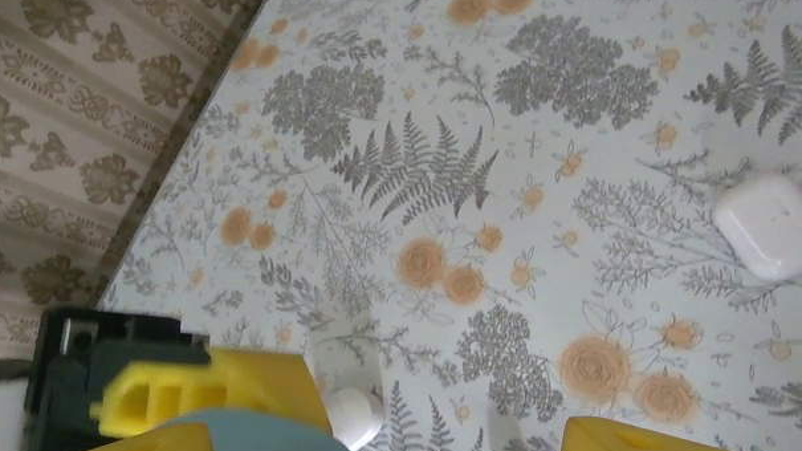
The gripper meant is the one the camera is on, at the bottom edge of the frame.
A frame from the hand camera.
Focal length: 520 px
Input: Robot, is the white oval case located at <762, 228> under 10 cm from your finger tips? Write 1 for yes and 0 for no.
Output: 0
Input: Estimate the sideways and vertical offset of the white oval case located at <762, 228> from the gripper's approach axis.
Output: 21.3 cm to the right / 4.0 cm down
